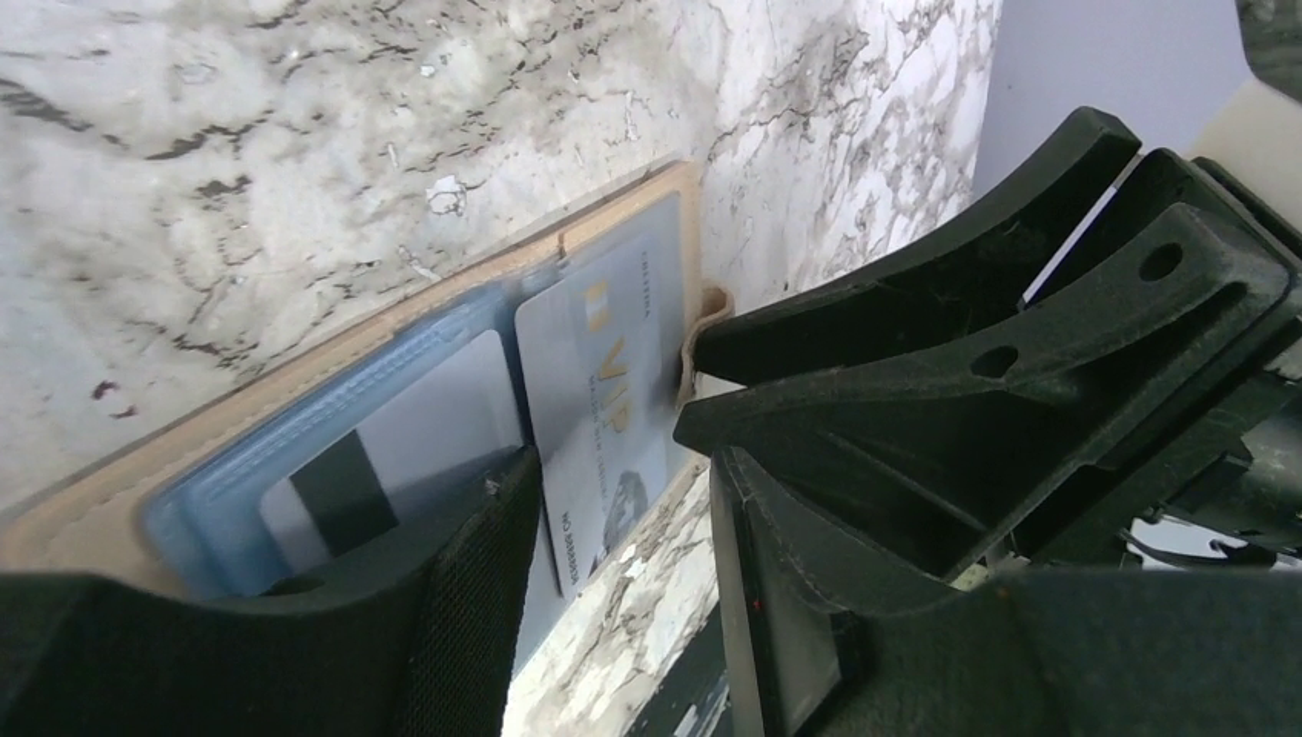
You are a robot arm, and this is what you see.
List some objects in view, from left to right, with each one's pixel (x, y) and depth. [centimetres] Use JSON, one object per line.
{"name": "white VIP card", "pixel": [409, 458], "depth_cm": 12.4}
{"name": "white VIP card", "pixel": [598, 364], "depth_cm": 16.8}

